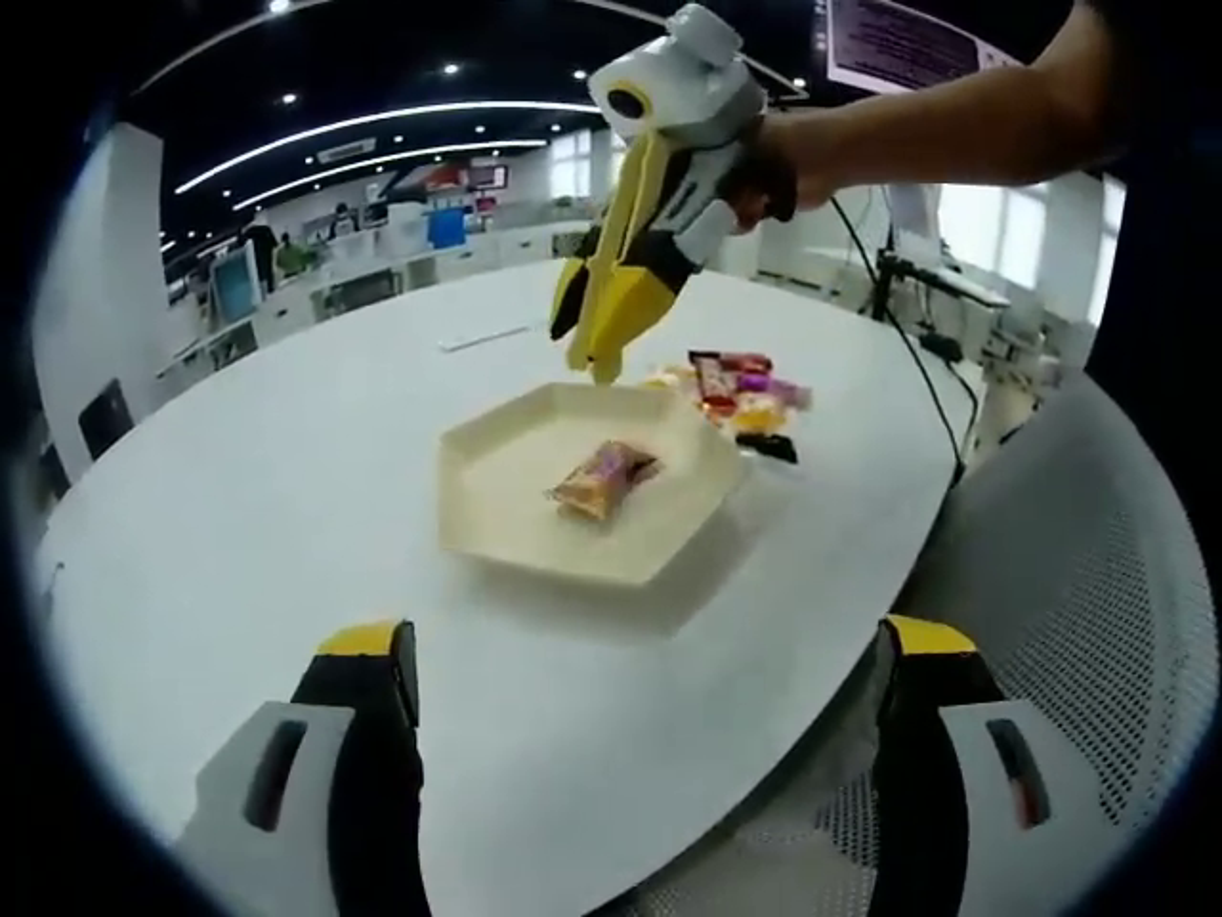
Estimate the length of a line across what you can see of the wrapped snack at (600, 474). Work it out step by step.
Physical size ≈ 3.6 cm
Opposite edges: (587, 460), (623, 499)
Apparent size = √((623 − 587)² + (499 − 460)²) = 53 px
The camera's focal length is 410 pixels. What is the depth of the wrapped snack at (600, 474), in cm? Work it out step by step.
Depth = focal length × physical size ÷ apparent size = 410 × 3.6 ÷ 53 = 27.8 cm
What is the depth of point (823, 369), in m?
0.482
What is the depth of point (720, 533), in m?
0.255
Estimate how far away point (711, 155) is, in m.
0.163
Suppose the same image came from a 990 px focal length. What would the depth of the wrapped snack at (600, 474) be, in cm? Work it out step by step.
Depth = focal length × physical size ÷ apparent size = 990 × 3.6 ÷ 53 = 67.2 cm
